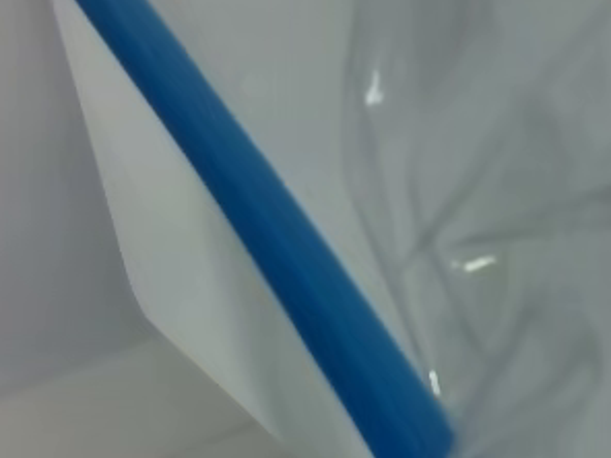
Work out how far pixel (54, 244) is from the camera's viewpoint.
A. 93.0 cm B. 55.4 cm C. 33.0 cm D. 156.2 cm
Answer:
A
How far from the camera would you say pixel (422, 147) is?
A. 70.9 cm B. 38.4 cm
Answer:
B
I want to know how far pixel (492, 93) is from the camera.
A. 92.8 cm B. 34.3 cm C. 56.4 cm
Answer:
B
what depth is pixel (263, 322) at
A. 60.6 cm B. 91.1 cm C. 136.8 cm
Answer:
A
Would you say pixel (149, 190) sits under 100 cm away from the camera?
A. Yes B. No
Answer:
A
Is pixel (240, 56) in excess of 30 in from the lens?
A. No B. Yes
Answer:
A
